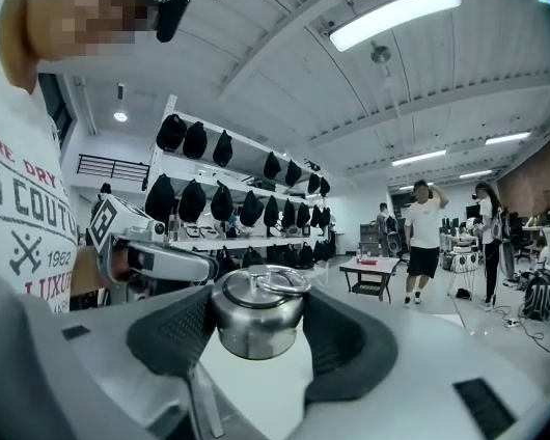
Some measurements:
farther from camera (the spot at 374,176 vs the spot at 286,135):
spot at 374,176
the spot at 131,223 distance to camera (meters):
0.16
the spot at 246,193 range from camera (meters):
1.21
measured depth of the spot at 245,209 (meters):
1.09
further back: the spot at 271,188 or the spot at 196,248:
spot at 271,188
